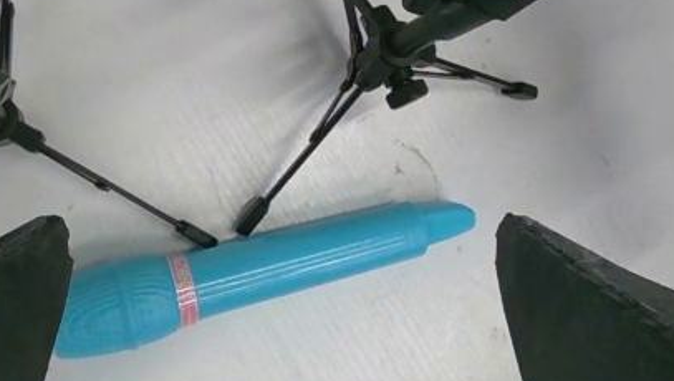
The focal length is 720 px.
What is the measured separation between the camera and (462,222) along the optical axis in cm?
41.5

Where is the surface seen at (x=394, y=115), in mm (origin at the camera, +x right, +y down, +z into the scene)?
(34, -45, 428)

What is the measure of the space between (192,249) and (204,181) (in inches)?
1.62

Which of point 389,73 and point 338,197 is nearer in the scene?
point 389,73

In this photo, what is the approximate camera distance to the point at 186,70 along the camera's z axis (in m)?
0.393

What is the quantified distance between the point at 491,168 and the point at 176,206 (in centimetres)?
19.1

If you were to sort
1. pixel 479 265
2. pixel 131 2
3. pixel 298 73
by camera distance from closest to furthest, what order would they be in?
pixel 131 2
pixel 298 73
pixel 479 265

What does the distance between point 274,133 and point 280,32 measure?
5.9 centimetres

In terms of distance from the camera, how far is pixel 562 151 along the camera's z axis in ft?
1.512

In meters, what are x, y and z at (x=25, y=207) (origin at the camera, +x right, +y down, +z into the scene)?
(-0.163, 0.009, 0.367)

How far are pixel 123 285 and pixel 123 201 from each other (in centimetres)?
5.6

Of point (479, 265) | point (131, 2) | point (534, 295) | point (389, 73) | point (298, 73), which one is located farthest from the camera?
point (479, 265)

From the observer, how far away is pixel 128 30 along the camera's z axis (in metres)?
0.384

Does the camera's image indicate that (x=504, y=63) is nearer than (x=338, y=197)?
No

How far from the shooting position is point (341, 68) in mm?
419

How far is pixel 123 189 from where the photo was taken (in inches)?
14.49

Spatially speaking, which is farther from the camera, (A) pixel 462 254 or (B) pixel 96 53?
(A) pixel 462 254

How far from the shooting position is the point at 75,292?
0.340 m

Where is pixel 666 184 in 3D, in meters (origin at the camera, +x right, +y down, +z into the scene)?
(0.215, -0.005, 0.483)

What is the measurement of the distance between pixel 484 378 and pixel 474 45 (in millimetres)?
201

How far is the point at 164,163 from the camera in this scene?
0.388 m

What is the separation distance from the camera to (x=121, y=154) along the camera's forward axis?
382 millimetres

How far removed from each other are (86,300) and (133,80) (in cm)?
12.1
